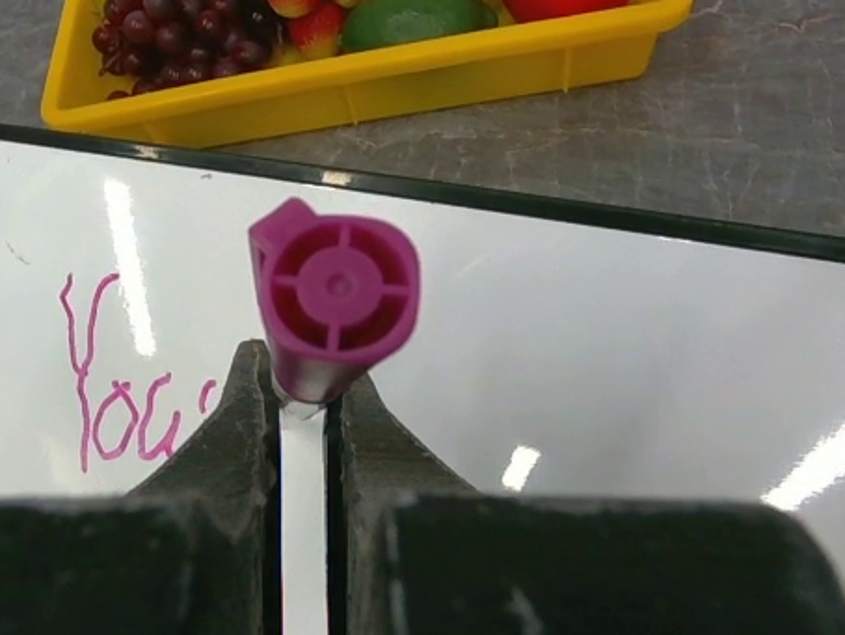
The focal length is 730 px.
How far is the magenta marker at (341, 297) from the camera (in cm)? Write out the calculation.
Actual size ≈ 1.4 cm
Endpoints: (259, 307), (418, 289)
Size in pixels = √((418 − 259)² + (307 − 289)²) = 160 px
Distance = focal length × actual size ÷ size in pixels = 730 × 1.4 ÷ 160 = 6.4 cm
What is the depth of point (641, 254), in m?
0.173
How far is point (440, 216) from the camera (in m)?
0.192
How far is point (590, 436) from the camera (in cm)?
18.3
